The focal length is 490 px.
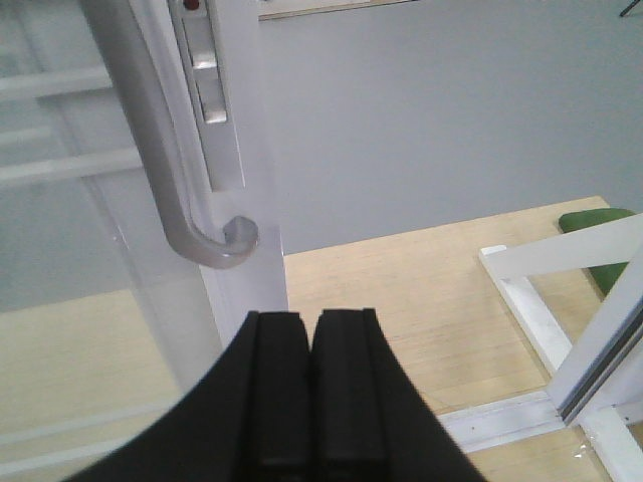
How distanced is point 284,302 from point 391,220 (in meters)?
1.04

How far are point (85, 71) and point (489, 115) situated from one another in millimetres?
1802

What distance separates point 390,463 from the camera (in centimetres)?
7.0

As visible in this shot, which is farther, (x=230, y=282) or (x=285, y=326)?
(x=230, y=282)

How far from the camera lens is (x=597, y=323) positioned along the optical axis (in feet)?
2.78

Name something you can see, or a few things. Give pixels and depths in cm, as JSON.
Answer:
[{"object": "flat grey lock plate", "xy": [206, 90], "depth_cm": 31.8}]

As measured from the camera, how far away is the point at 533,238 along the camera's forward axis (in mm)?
1373

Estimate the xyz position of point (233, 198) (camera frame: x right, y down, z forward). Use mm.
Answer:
(-58, -15, 383)

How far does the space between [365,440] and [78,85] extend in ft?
0.94

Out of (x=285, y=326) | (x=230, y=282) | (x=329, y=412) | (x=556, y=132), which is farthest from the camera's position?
(x=556, y=132)

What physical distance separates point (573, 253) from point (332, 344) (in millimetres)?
1039

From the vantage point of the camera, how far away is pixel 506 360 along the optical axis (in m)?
1.14

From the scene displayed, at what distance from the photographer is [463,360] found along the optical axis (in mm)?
1145

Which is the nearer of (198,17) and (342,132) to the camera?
(198,17)

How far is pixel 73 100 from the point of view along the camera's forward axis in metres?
0.30

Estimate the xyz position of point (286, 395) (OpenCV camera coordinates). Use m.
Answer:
(-0.004, 0.031, 0.088)

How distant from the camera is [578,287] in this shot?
50.31 inches

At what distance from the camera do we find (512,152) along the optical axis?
5.627 ft
